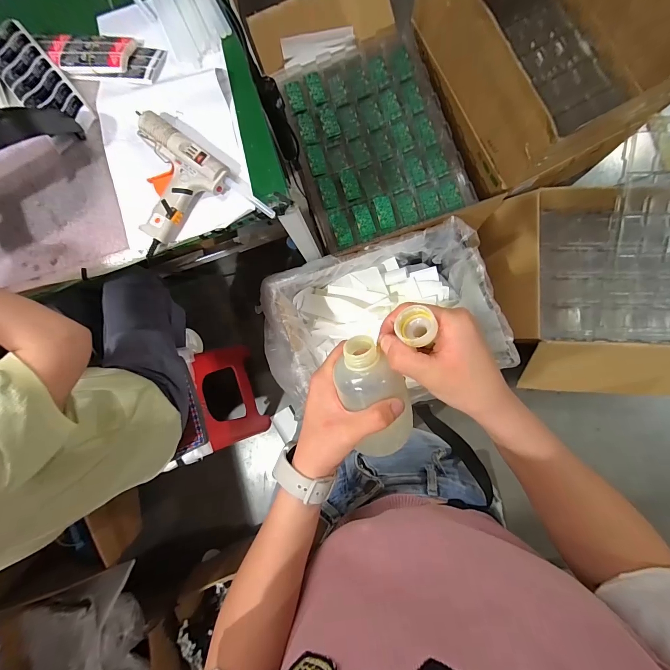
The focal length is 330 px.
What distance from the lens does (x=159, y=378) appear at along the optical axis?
2.438ft

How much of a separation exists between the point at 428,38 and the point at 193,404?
1334mm

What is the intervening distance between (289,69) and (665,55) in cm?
106.5

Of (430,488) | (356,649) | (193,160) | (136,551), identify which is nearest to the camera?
(356,649)

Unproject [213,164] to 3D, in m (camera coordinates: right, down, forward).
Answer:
(-0.189, -0.266, 0.510)

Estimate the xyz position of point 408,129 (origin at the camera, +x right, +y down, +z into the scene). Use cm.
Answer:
(22.6, -63.1, 100.6)

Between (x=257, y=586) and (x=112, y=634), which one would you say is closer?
(x=257, y=586)

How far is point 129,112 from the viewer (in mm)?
543

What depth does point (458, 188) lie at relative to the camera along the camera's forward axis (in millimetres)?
1011

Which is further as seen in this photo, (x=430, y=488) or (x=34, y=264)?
(x=34, y=264)

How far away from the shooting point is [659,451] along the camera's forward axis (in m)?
1.15

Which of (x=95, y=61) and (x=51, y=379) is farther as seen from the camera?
(x=95, y=61)

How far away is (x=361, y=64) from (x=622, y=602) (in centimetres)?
132.5

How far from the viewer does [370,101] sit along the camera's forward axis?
1.03 meters

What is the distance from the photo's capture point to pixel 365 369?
0.26m

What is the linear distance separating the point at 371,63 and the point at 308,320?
0.83 meters

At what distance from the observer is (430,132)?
3.292 feet

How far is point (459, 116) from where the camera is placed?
3.652 ft

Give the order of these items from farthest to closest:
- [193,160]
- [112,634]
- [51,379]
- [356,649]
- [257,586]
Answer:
[112,634], [193,160], [51,379], [257,586], [356,649]

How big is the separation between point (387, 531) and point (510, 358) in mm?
634

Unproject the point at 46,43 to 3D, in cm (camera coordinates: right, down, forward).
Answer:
(-49.8, -50.2, 56.6)

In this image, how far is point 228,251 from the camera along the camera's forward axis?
1.35m

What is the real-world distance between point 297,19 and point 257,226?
0.66 meters
